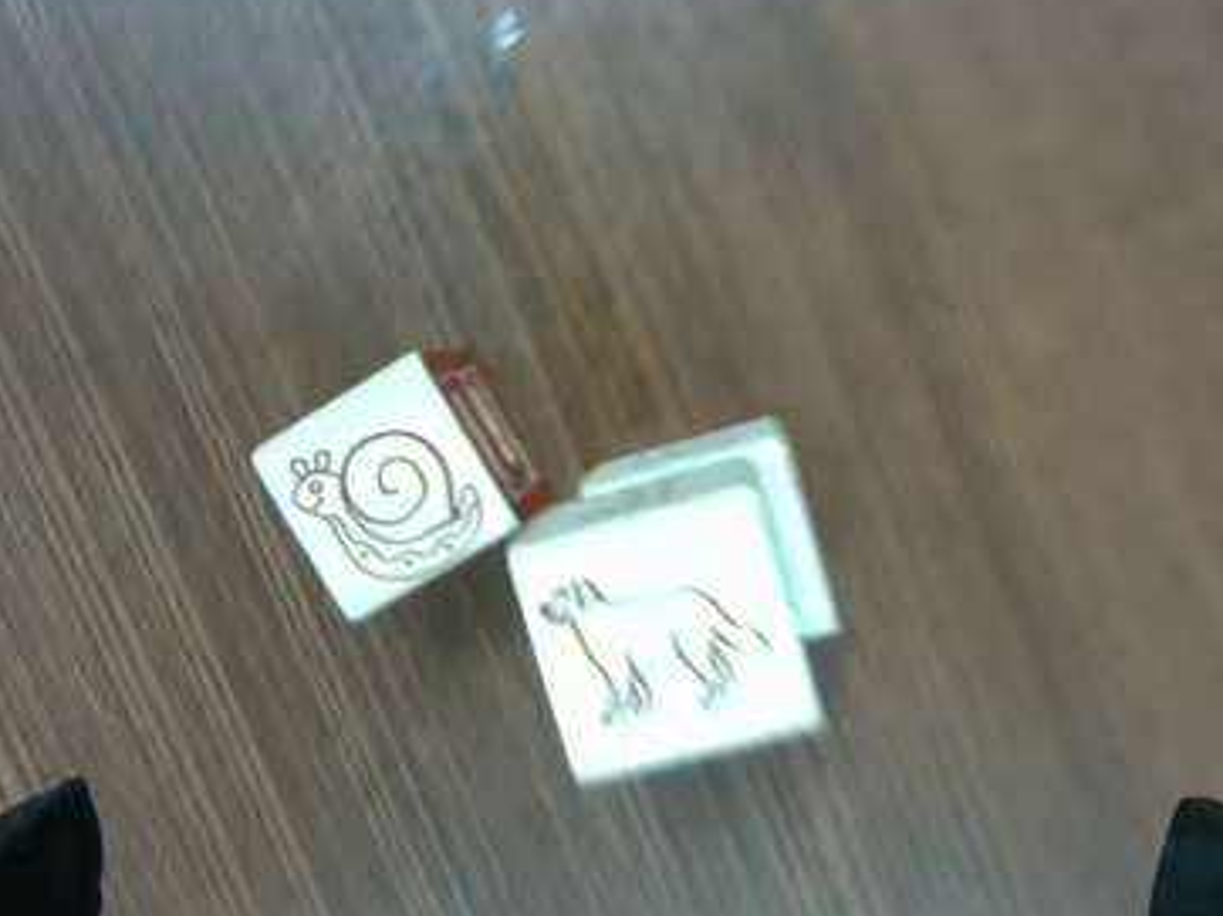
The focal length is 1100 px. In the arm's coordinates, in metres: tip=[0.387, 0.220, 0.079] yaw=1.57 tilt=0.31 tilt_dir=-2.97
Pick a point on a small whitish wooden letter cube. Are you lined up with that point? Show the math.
Small whitish wooden letter cube: pixel (403, 481)
Going straight down, the gripper lands at: (645, 699)
Gap right in the image ~ -0.036 m
Gap up in the image ~ 0.022 m
Image right, in the arm's axes = (cos(yaw), sin(yaw)) = (cos(1.57), sin(1.57)) = (0.001, 1.000)
Image up, in the arm's axes = (-sin(yaw), cos(yaw)) = (-1.000, 0.001)
Move = gap right * image right + gap up * image up = -0.036 * (0.001, 1.000) + 0.022 * (-1.000, 0.001) = (-0.022, -0.036) m
New position = tip + move = (0.387, 0.220) + (-0.022, -0.036) = (0.365, 0.184) m
Distance to move = sqrt((-0.022)**2 + (-0.036)**2) = 0.042 m
Lined up (within 0.02 m)? 0.042 >= 0.02, so no
